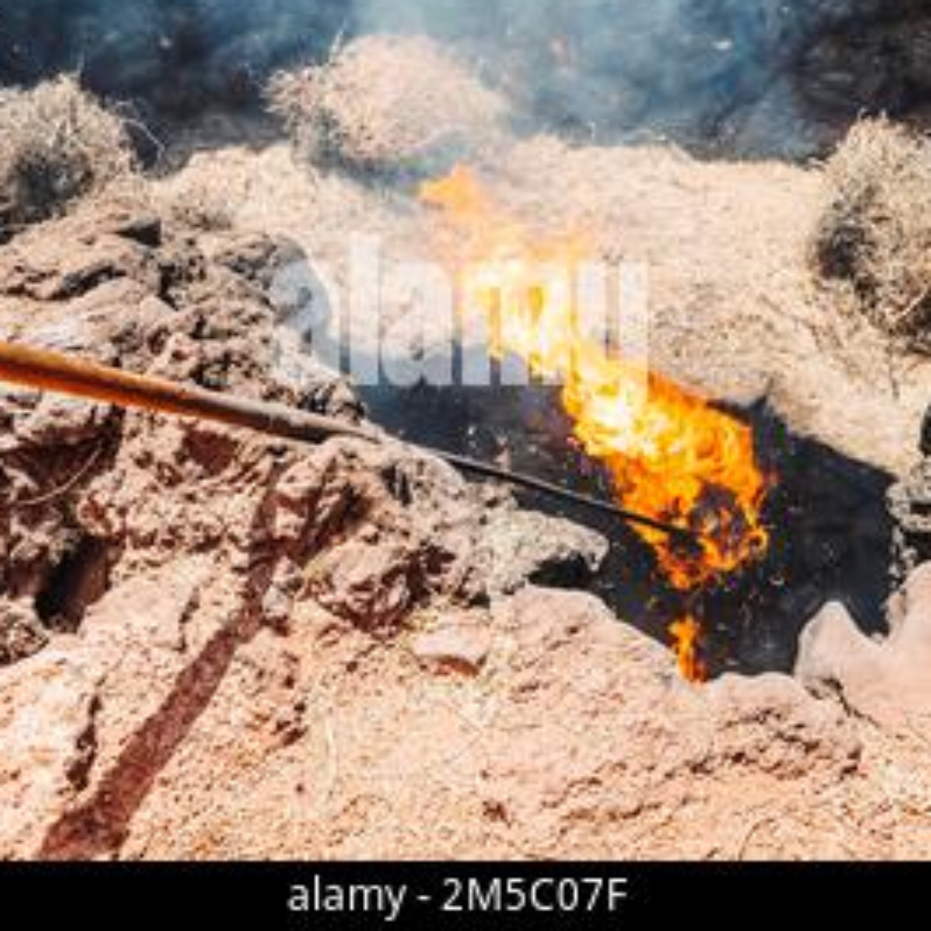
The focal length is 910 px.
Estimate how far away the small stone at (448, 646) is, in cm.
275.6
